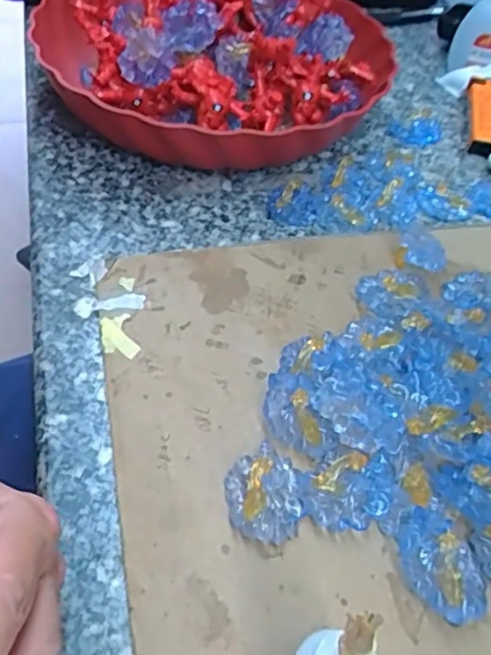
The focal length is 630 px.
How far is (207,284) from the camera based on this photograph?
32.5 cm

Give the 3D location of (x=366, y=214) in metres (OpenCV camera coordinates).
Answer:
(0.071, -0.067, 0.371)

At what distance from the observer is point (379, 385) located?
278 mm

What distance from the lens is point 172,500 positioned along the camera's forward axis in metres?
0.254

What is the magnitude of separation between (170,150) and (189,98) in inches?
1.45

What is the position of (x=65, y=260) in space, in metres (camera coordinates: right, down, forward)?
(-0.097, -0.036, 0.333)

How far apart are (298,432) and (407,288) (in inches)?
4.18

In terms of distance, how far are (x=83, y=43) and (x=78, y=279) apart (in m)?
0.214

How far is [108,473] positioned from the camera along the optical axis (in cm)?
26.3

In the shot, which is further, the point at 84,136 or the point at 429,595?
the point at 84,136

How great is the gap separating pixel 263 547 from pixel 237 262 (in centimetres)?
14.9

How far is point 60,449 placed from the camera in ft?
0.875

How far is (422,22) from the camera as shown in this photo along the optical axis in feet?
1.883

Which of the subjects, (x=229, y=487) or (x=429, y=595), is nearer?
(x=429, y=595)

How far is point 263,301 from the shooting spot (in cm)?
32.2

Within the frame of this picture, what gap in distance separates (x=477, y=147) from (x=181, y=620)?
0.360 metres

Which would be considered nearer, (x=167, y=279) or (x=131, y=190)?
(x=167, y=279)

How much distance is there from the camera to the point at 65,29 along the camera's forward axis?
0.433 metres

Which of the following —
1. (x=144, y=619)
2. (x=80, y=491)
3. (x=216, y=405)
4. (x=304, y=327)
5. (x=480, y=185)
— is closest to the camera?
(x=144, y=619)

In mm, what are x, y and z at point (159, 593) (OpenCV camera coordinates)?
(-31, 94, 232)

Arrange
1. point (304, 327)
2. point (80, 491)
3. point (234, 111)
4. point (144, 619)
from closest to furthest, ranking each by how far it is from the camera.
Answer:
point (144, 619) → point (80, 491) → point (304, 327) → point (234, 111)

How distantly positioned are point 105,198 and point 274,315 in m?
0.131

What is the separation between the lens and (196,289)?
323mm
